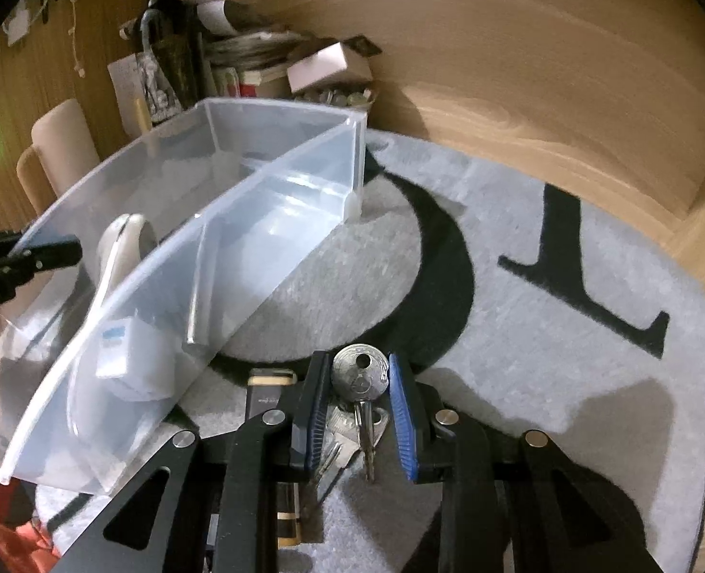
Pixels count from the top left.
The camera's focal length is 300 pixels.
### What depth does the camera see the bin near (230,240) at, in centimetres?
About 11.6 centimetres

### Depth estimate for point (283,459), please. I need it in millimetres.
About 66 millimetres

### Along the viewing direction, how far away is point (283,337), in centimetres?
About 14.9 centimetres

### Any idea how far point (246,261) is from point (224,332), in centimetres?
About 4.0 centimetres

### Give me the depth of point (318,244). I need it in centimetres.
About 19.1 centimetres

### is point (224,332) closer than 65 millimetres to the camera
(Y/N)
N

